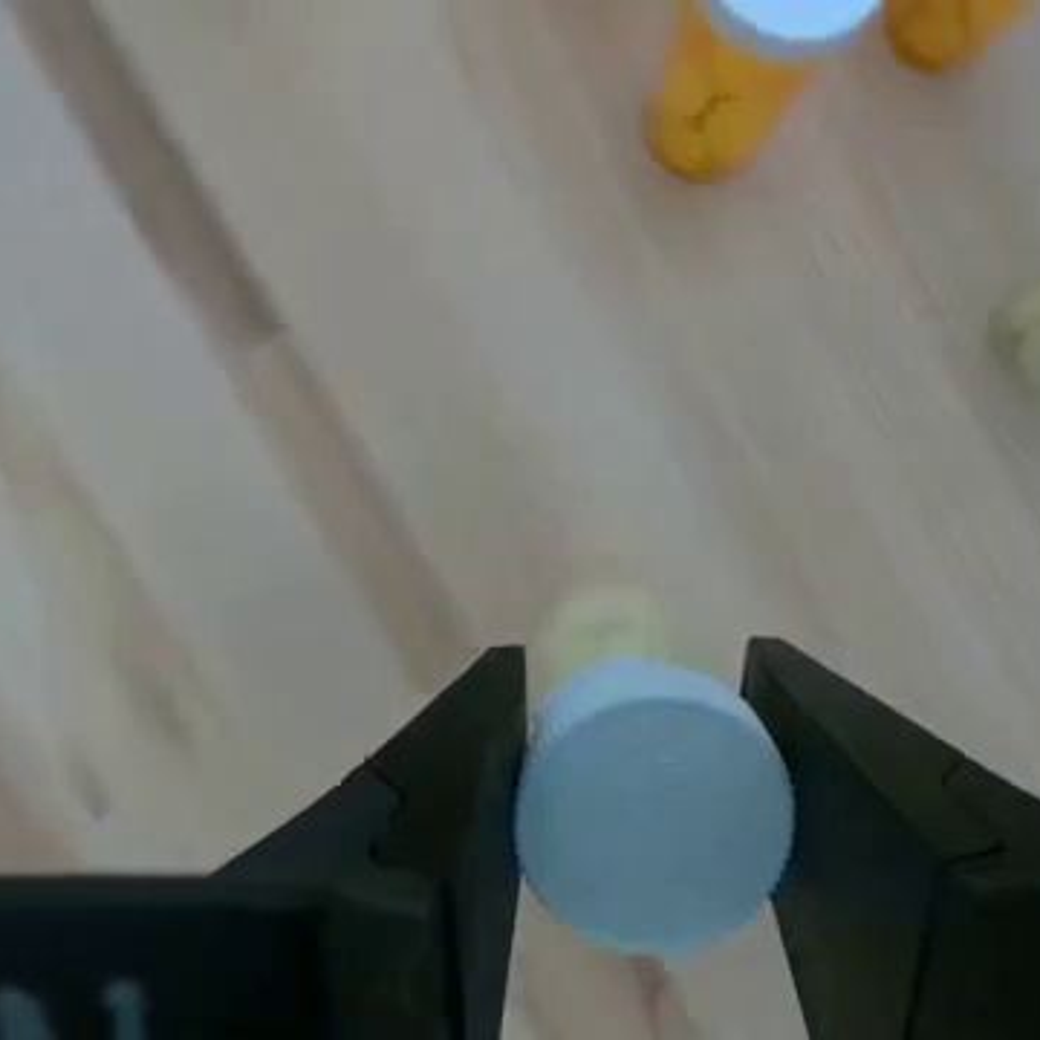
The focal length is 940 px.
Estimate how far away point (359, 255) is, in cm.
18.2
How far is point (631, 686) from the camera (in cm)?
8.4
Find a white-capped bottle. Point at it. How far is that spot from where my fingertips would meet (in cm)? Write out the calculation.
Where the fingertips would meet: pixel (630, 685), depth ≈ 10.9 cm
White-capped bottle: pixel (657, 804), depth ≈ 8.2 cm
Ahead = object depth − fingertip depth = 8.2 − 10.9 = -2.7 cm
Right of the fingertips ≈ 0.0 cm
Down from the fingertips ≈ 0.6 cm
Straight-line distance = √(ahead² + right² + down²) = √((-2.7)² + 0.0² + 0.6²) = 2.8 cm
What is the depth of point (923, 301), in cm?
18.3
